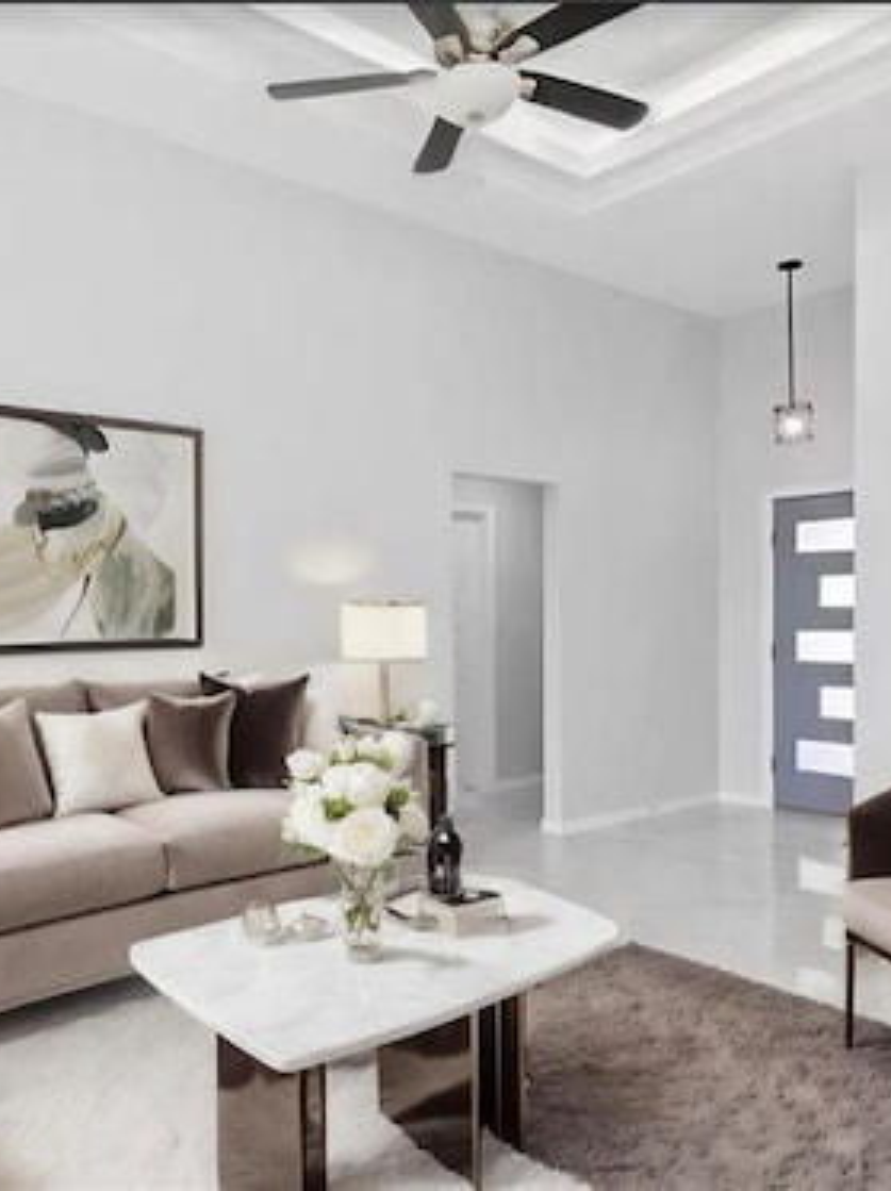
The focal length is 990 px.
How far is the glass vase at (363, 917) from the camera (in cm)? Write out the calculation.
Opposite edges: (362, 864), (366, 962)
True size: about 20.9 cm
Size in pixels = sqrt((366 - 362)^2 + (962 - 864)^2) = 98 px
Depth = focal length * true size / size in pixels = 990 * 20.9 / 98 = 211.1 cm
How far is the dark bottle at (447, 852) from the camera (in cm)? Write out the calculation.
Opposite edges: (446, 814), (447, 900)
True size: about 20.2 cm
Size in pixels = sqrt((447 - 446)^2 + (900 - 814)^2) = 86 px
Depth = focal length * true size / size in pixels = 990 * 20.2 / 86 = 232.5 cm
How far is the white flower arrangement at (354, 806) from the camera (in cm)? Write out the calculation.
Opposite edges: (281, 820), (427, 820)
True size: about 30.5 cm
Size in pixels = 427 - 281 = 146 px
Depth = focal length * true size / size in pixels = 990 * 30.5 / 146 = 206.8 cm
